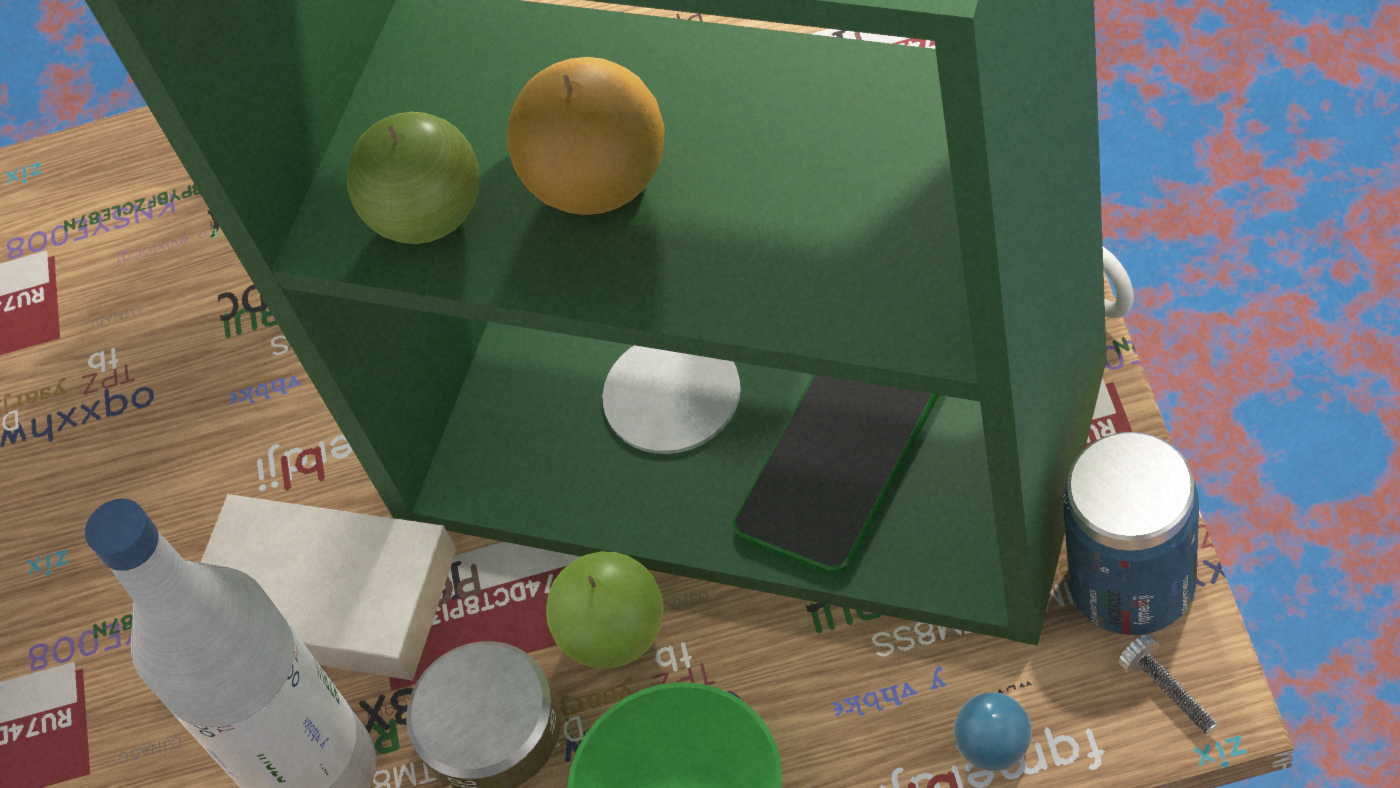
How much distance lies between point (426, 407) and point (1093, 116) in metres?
0.455

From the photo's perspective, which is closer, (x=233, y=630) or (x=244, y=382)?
(x=233, y=630)

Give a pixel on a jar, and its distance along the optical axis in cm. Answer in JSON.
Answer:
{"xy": [1131, 533], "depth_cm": 118.0}

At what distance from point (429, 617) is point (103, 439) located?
27.8cm

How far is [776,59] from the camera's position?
1.180m

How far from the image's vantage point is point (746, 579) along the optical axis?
1.322m

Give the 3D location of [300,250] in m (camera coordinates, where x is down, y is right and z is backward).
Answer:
(-0.074, -0.207, -1.167)

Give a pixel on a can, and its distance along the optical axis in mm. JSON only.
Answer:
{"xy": [484, 717], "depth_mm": 1279}

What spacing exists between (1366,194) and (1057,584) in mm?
1301

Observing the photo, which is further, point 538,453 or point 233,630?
point 538,453

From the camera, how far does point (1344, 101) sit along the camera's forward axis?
2.518m

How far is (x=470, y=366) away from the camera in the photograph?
143.3 centimetres

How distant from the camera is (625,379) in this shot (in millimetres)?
1402

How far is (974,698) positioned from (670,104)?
1.192ft

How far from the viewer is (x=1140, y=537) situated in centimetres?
117.9

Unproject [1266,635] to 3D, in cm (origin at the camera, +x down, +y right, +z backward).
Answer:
(23.6, 55.3, -220.0)

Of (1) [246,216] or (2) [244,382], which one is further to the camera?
(2) [244,382]

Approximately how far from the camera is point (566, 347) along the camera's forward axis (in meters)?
1.428

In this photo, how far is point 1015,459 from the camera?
1.105 m
